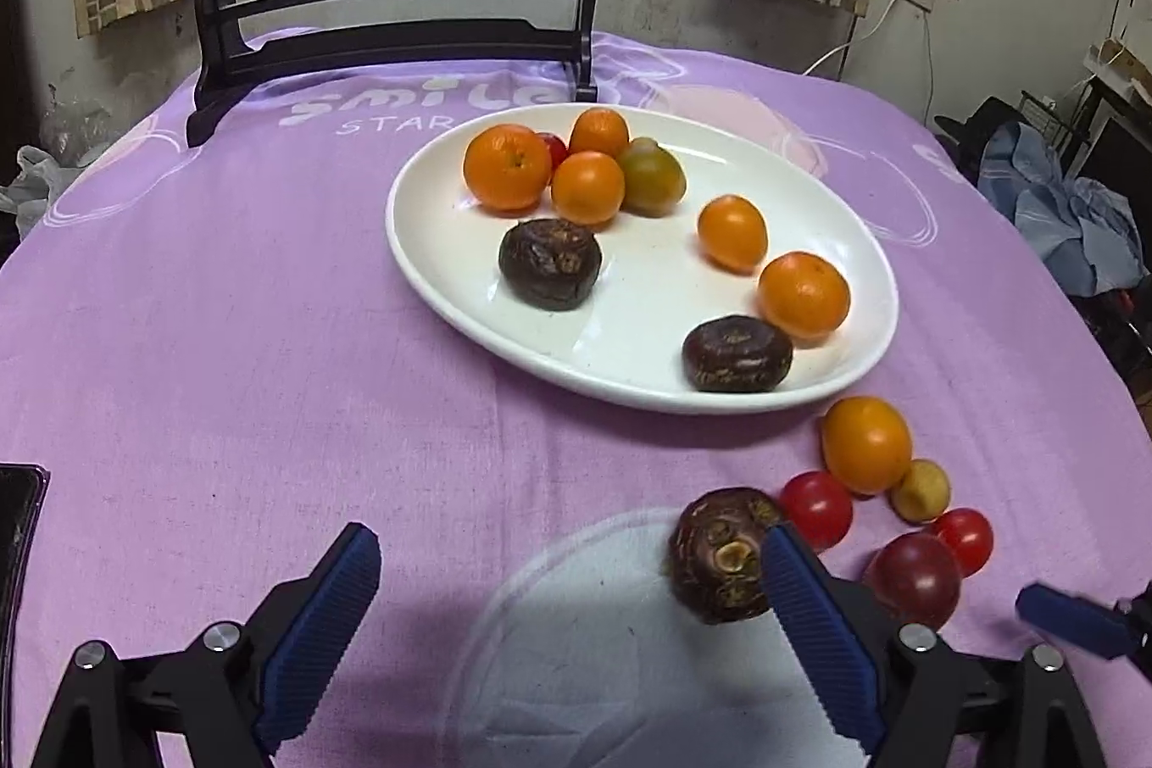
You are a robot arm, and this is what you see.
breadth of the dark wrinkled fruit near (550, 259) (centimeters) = 4
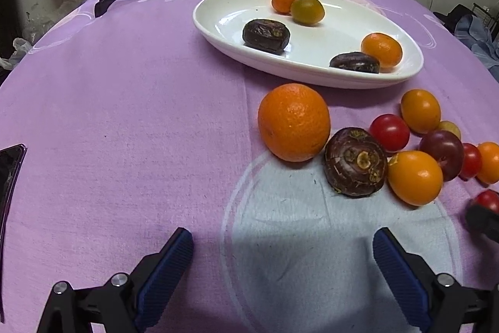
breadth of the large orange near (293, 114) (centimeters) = 4
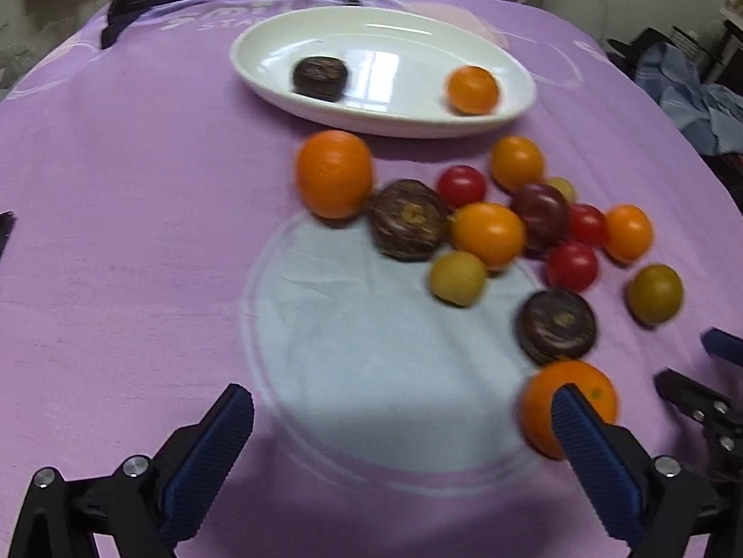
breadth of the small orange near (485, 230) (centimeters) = 4
